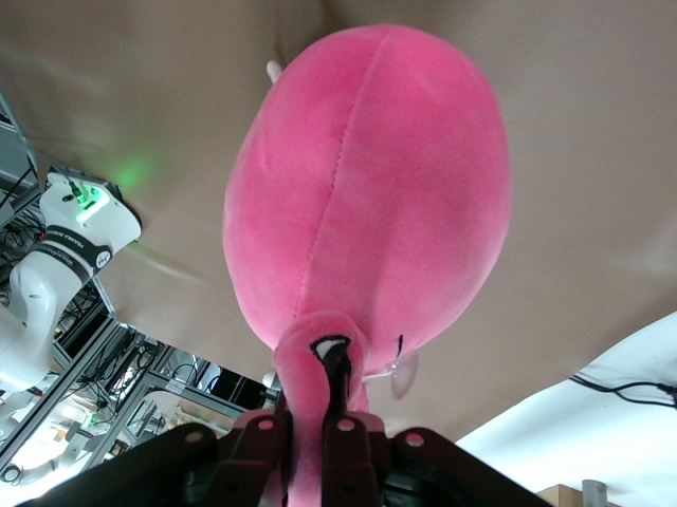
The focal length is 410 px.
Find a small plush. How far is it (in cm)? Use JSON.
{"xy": [367, 211], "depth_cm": 14.9}
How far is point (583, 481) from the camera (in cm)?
115.9
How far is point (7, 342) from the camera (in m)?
0.68
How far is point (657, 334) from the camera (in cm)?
63.5
